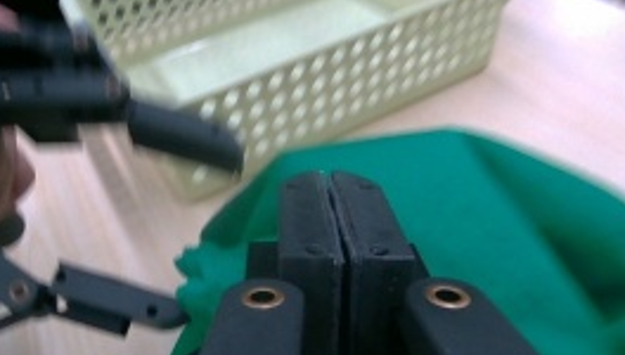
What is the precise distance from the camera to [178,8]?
1.489ft

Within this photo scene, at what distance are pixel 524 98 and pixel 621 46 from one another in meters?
0.117

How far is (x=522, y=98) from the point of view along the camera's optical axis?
397 mm

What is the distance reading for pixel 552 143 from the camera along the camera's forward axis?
14.11 inches

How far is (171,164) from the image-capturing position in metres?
0.312

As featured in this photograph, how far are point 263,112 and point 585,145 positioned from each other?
0.216m

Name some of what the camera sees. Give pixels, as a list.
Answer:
- basket (332, 39)
- green cloth (536, 240)

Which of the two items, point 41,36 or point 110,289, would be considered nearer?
point 110,289

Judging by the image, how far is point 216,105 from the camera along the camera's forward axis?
0.295 metres

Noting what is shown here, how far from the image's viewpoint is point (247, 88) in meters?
0.300

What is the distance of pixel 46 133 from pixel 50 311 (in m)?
0.064

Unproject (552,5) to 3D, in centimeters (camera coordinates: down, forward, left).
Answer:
(-16.1, 49.8, -22.4)

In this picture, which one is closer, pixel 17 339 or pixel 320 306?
pixel 320 306

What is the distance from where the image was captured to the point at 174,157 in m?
0.171

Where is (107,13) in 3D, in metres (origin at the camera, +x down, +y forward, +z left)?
(-0.138, 0.421, 0.172)

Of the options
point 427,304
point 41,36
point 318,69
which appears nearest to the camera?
point 427,304

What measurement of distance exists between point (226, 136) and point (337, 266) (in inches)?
3.92

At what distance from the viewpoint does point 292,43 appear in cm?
47.1
